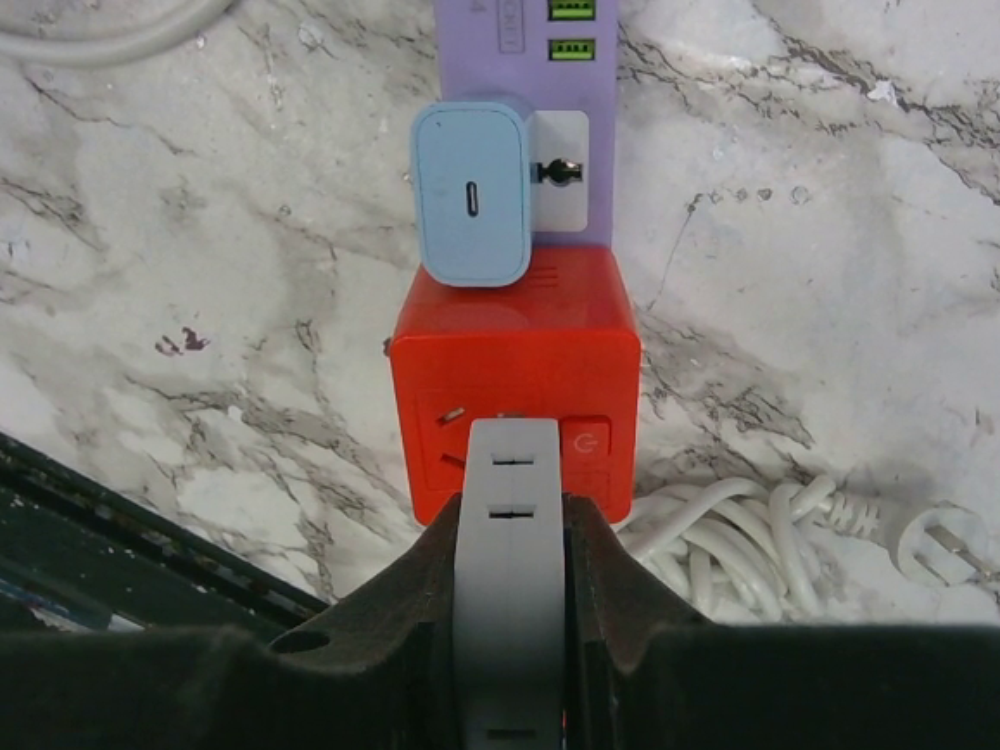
[request] What gripper opening do I need for the light blue charger at pixel (470,146)? Report lengths in cm. No need to be exact.
[reply] 3 centimeters.
[request] how long the light blue charger at pixel (470,146) is? Report lengths in cm. No need to be exact.
[reply] 4 centimeters.
[request] Which sits closer to the camera, the light blue charger at pixel (470,146) or the purple power strip at pixel (493,42), in this frame?
[reply] The light blue charger.
